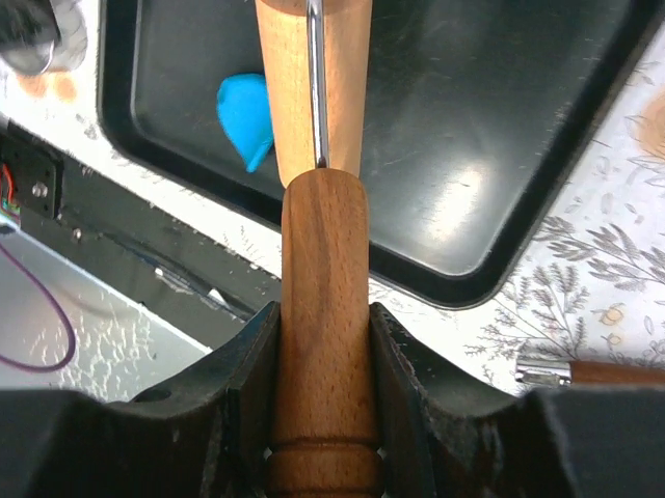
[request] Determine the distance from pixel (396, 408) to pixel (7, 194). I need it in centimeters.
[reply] 52.9 cm
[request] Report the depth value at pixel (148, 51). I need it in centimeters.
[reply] 35.3 cm
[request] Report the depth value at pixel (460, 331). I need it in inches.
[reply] 13.9 in
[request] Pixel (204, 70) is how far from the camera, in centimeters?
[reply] 34.2 cm
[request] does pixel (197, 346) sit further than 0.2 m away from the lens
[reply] Yes
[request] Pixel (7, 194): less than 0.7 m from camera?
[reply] Yes
